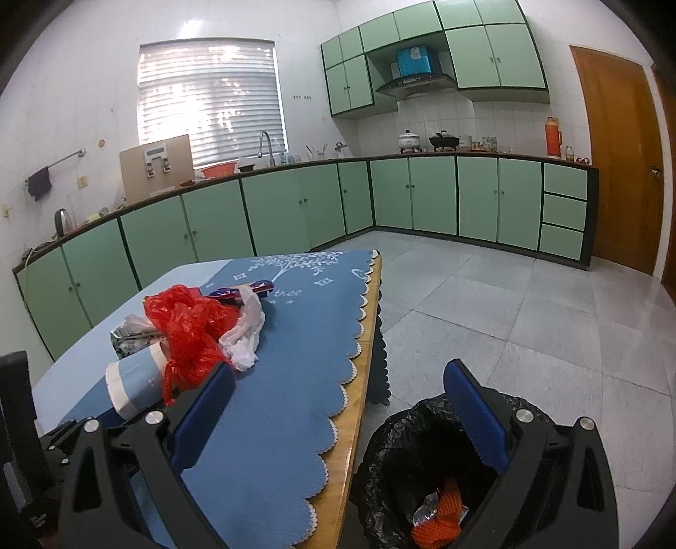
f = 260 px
Guess how far the bin seen at x=405, y=464 is from the lens. Report lengths in millimeters.
Answer: 348
Guess how far the point at x=275, y=123 is from the lens. Report lengths in millimeters.
Answer: 2185
Guess how far the point at x=350, y=220 is from the lens. Report lengths in millimeters.
Answer: 2469
Guess how far the point at x=414, y=437 is from the lens. Report lengths in millimeters.
Answer: 356
Guess how far the point at x=417, y=344 is from the lens. Report lengths in millimeters.
Answer: 1016
Guess how far the point at x=409, y=322 is from the lens. Report lengths in millimeters.
Answer: 1169
Check whether the point at x=239, y=464 lies at a greater depth than the point at x=472, y=97.
Answer: nope
